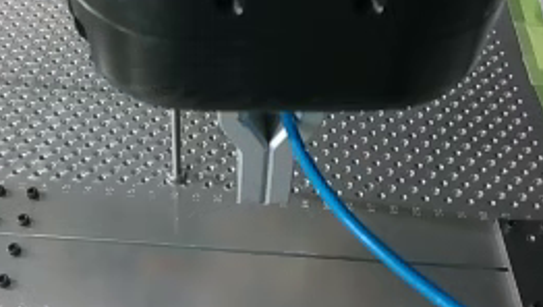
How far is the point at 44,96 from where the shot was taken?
638mm

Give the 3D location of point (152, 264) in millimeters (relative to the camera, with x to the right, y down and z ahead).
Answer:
(-99, 93, 521)

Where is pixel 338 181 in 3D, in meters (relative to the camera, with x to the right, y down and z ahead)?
(0.063, 0.026, 0.600)

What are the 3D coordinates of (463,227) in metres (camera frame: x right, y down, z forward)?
(0.169, 0.065, 0.578)

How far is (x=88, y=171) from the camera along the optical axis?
1.900ft

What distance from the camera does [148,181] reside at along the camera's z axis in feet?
1.901

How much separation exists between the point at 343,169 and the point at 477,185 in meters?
0.125

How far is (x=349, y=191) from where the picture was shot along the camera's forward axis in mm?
592

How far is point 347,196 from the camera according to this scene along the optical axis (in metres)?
0.590

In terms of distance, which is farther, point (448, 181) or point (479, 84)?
point (479, 84)

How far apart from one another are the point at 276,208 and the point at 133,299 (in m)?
0.153

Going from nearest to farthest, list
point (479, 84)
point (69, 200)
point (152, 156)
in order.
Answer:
point (69, 200)
point (152, 156)
point (479, 84)

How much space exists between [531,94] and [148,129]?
412mm

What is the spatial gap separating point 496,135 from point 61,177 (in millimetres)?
431

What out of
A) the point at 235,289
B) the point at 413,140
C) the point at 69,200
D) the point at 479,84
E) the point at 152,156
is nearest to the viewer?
the point at 235,289

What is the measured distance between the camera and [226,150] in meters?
0.613

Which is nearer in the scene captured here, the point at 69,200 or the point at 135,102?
the point at 69,200

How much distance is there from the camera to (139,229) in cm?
54.4

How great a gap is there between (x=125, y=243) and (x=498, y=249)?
0.321 meters

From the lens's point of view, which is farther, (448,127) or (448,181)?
(448,127)

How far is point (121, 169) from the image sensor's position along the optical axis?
58.5 centimetres

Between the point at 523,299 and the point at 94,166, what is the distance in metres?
0.386

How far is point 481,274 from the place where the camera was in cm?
54.6
